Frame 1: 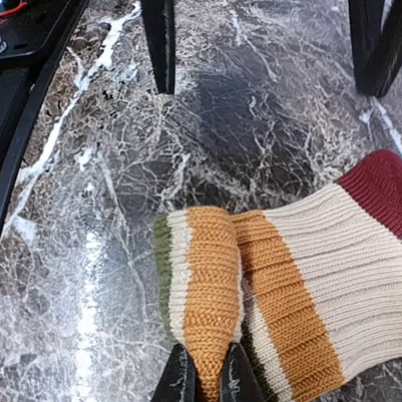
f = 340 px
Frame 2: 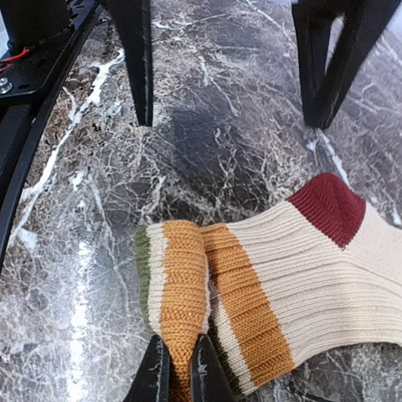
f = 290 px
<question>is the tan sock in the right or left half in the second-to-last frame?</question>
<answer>right</answer>
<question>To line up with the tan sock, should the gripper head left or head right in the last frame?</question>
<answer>right</answer>
